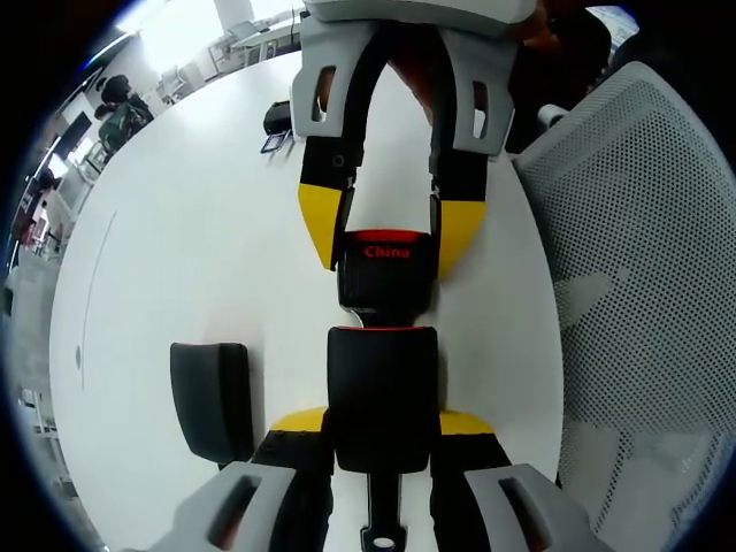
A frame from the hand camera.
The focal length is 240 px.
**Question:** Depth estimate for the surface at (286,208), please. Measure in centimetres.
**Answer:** approx. 16.4 centimeters

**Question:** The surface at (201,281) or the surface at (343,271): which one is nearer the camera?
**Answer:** the surface at (343,271)

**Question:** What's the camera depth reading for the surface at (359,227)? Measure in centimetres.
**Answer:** approx. 15.7 centimeters

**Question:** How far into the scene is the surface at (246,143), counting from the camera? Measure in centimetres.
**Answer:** approx. 19.5 centimeters

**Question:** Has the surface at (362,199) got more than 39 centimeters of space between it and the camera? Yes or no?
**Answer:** no

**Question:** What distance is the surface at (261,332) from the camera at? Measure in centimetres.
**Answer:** approx. 13.9 centimeters

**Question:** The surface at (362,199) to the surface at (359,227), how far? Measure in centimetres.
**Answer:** approx. 2.4 centimeters

